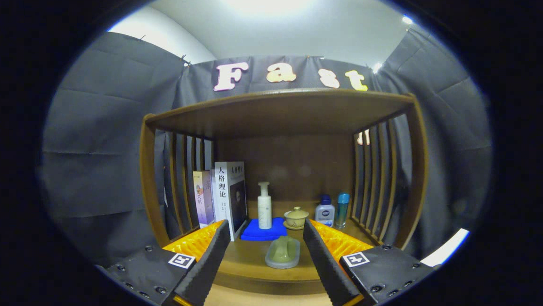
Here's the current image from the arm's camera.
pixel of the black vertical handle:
black vertical handle not visible
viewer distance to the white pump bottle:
44.2 cm
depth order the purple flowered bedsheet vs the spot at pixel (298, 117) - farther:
no purple flowered bedsheet visible
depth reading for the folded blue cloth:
39.6 cm
